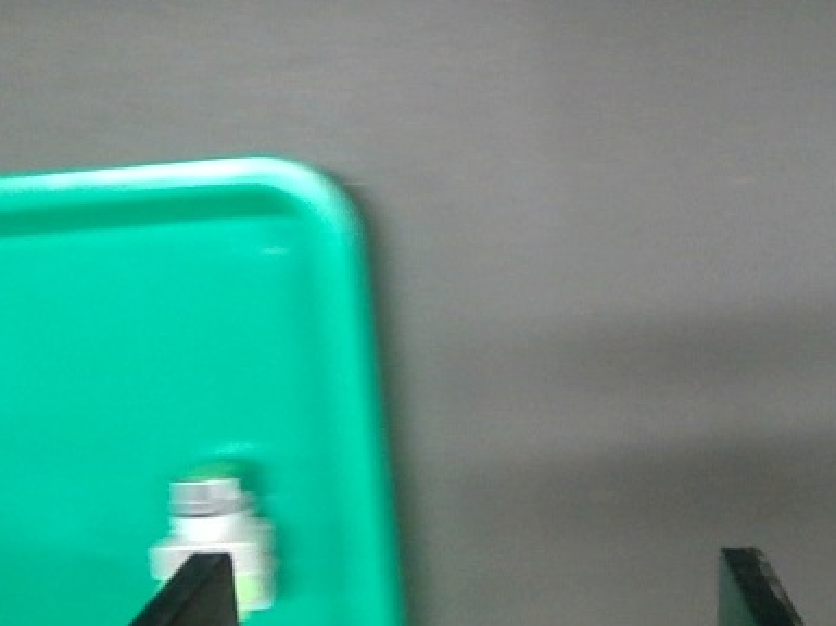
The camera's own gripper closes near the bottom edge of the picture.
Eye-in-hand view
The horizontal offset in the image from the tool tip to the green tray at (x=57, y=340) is twenty centimetres to the left.
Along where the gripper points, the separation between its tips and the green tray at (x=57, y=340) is twenty centimetres.
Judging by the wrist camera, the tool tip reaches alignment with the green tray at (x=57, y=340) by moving up.
